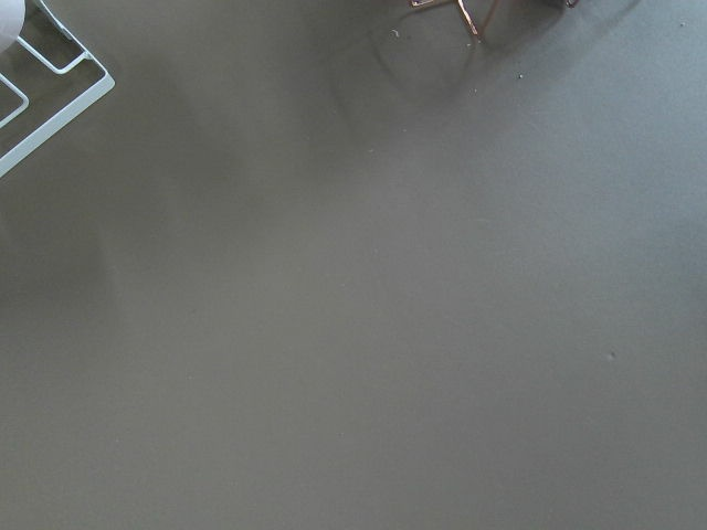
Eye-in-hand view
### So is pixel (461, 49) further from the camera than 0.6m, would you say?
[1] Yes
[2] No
[2] No

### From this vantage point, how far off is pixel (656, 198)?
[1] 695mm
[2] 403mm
[2] 403mm

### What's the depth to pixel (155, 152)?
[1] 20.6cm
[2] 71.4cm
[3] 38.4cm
[3] 38.4cm

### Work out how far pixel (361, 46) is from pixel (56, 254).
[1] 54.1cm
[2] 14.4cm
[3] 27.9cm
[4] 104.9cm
[3] 27.9cm

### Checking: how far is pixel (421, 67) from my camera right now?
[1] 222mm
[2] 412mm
[2] 412mm

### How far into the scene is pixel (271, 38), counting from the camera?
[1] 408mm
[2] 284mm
[1] 408mm

